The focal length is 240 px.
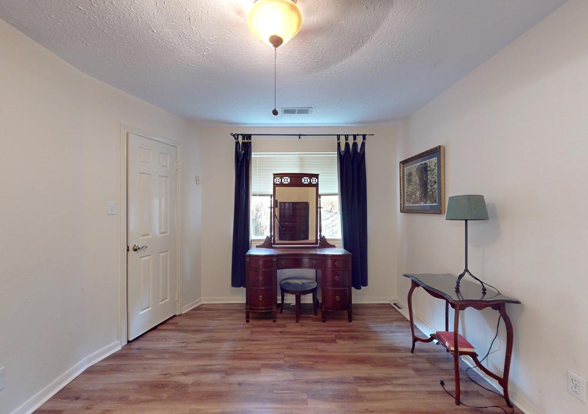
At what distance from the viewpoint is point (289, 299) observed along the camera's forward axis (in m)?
3.25

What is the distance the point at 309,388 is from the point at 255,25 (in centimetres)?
234

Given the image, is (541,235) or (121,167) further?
(121,167)

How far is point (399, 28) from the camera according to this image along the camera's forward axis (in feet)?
4.84

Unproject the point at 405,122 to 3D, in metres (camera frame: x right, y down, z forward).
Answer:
(1.43, -1.08, 3.08)

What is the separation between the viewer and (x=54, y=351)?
1.72 meters

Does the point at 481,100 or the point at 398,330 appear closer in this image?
the point at 481,100

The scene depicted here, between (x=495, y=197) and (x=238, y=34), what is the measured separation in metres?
2.10

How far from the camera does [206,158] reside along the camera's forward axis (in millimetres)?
3291

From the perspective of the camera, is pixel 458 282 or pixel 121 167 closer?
pixel 458 282

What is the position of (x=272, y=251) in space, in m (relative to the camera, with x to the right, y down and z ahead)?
(-0.26, 0.54, 2.92)

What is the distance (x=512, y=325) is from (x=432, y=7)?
2.03m

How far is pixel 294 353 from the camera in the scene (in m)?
2.18

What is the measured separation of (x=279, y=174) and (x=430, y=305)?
2312mm

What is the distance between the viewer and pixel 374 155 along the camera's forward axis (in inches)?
130

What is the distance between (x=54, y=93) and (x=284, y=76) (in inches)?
67.1

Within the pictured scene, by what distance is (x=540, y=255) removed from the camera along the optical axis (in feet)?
4.77

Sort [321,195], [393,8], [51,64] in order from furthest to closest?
[321,195] > [51,64] > [393,8]

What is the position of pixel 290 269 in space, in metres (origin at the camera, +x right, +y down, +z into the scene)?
(-0.05, 0.79, 3.03)

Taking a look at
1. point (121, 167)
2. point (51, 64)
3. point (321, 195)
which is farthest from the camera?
point (321, 195)

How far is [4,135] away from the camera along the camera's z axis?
1.43 m

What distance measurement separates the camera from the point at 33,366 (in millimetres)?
1583

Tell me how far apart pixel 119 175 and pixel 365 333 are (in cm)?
290
